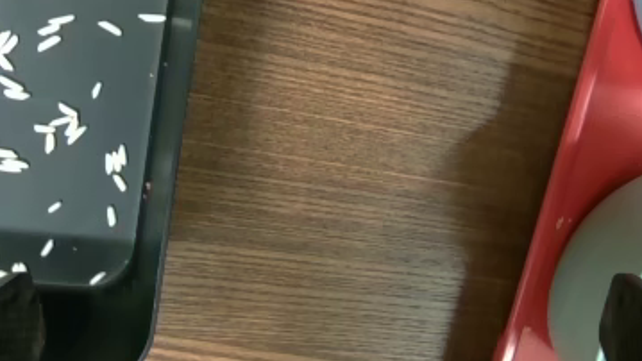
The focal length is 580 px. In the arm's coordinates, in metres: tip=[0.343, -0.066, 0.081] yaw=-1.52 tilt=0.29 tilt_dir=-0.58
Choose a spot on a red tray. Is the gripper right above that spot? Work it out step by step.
Red tray: at (641, 125)
Spot straight below the gripper: (272, 141)
Error right in the picture ≈ 0.131 m
Error up in the picture ≈ 0.000 m
Picture right, in the arm's axes = (cos(yaw), sin(yaw)) = (cos(-1.52), sin(-1.52)) = (0.051, -0.999)
Picture up, in the arm's axes = (-sin(yaw), cos(yaw)) = (0.999, 0.051)
Move = error right * picture right + error up * picture up = 0.131 * (0.051, -0.999) + 0.000 * (0.999, 0.051) = (0.007, -0.131) m
New position = tip + move = (0.343, -0.066) + (0.007, -0.131) = (0.350, -0.197) m
Distance to move = sqrt(0.007^2 + (-0.131)^2) = 0.131 m
Lined up (within 0.02 m)? 0.131 >= 0.02, so no
